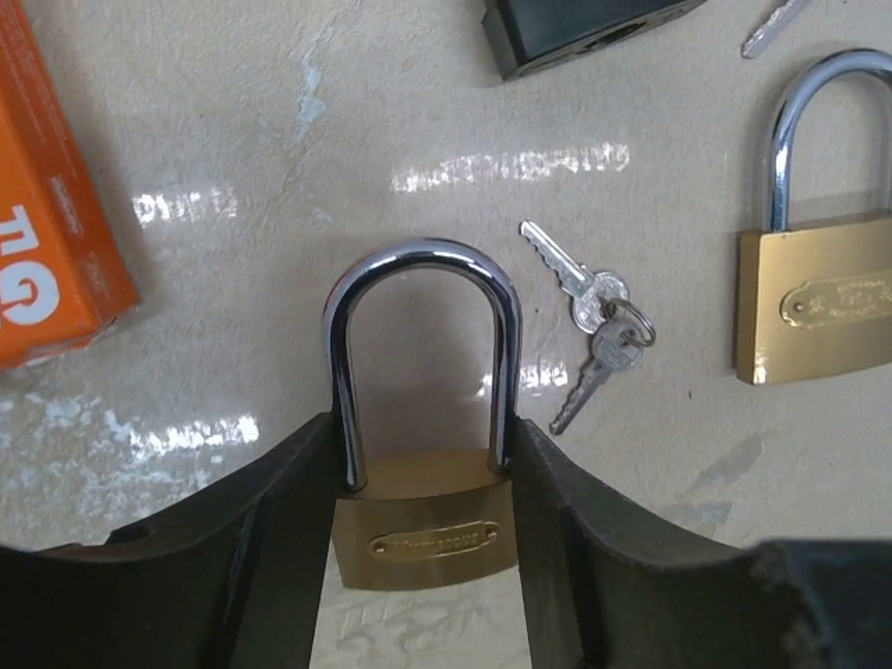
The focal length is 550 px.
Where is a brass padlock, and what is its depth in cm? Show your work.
Location: (425, 521)
Edges: (336, 415), (514, 415)
Size in pixels = 514 − 336 = 178 px
Physical size ≈ 4.5 cm
Depth = focal length × physical size ÷ size in pixels = 550 × 4.5 ÷ 178 = 13.9 cm
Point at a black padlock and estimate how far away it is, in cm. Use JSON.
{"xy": [534, 35], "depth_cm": 12.4}
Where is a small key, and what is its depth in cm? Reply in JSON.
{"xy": [593, 289], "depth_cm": 17.0}
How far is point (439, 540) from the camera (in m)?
0.148
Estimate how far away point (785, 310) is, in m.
0.170
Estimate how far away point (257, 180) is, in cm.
14.4
